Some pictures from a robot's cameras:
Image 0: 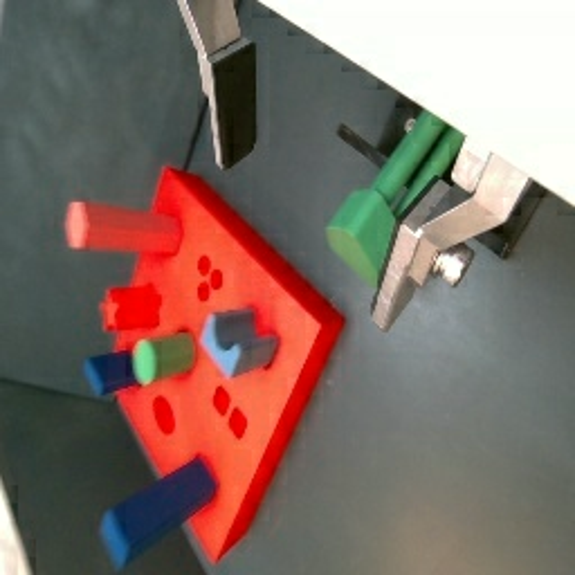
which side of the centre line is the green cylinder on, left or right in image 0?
Left

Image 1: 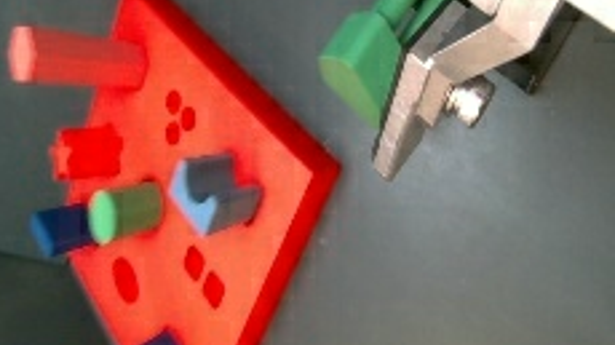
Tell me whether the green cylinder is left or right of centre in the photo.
Left

